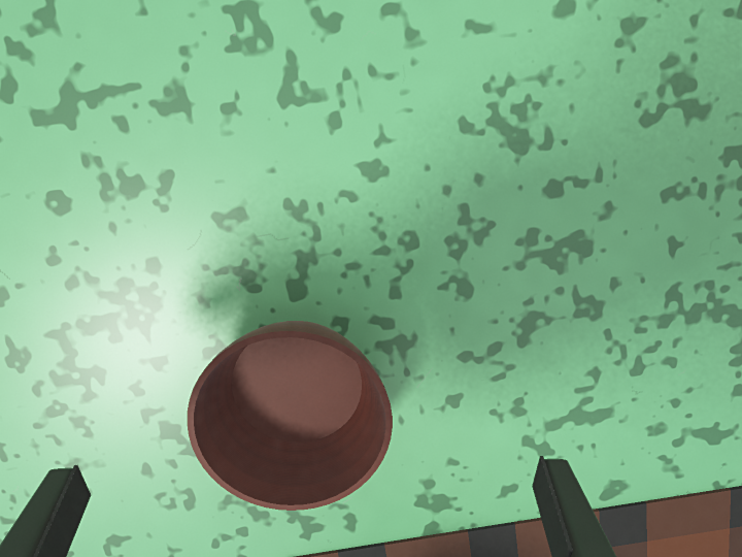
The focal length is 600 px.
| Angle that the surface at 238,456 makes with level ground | 74 deg |
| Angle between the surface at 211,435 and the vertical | 14 deg |
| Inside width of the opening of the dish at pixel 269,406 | 4.9 centimeters |
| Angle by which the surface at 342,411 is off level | 0 deg |
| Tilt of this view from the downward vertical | 18 deg |
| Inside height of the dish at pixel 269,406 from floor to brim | 2.1 centimeters |
